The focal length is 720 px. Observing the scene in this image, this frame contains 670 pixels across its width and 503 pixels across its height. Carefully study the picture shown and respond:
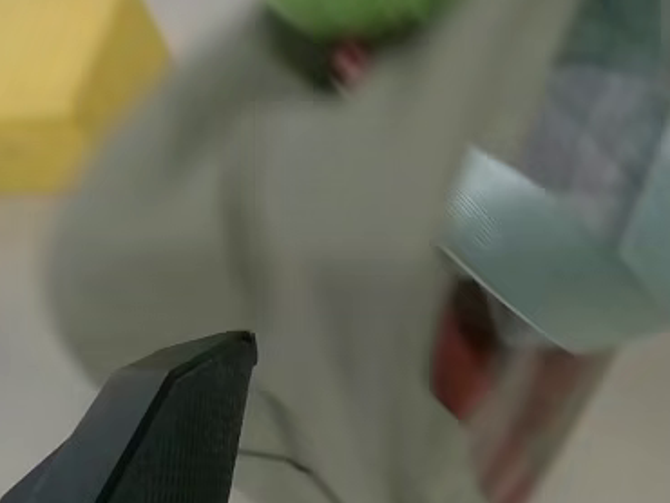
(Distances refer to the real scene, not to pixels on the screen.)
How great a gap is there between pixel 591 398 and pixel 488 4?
14.0 centimetres

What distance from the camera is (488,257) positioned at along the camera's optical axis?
0.14 metres

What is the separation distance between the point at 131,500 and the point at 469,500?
5.14 inches

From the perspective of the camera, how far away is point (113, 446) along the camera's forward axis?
69 mm

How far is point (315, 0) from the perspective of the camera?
0.14 m

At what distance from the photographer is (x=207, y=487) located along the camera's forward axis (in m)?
0.09

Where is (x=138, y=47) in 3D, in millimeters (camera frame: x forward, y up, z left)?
(357, 95, 91)

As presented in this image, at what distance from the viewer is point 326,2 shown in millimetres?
145

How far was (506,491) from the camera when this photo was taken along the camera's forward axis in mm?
203

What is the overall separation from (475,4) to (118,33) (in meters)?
0.24

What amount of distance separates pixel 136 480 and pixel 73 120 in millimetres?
268

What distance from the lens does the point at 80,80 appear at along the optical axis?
1.042ft

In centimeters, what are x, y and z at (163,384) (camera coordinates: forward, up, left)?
(7.9, -1.4, 1.8)

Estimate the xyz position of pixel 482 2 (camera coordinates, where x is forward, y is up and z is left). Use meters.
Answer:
(0.142, 0.049, -0.029)

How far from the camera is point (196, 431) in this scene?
83mm

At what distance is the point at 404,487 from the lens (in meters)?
0.14
